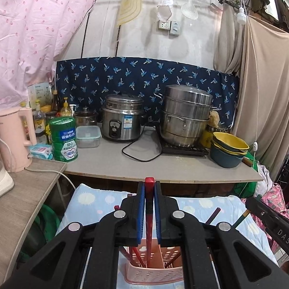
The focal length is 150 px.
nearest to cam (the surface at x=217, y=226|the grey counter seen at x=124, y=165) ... The surface at x=217, y=226
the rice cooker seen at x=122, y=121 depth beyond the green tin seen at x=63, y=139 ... 23 centimeters
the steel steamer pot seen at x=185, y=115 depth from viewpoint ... 72 centimeters
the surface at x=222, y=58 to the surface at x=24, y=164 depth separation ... 47 centimeters
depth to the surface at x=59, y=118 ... 59 centimeters
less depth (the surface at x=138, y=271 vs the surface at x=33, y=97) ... The surface at x=138, y=271
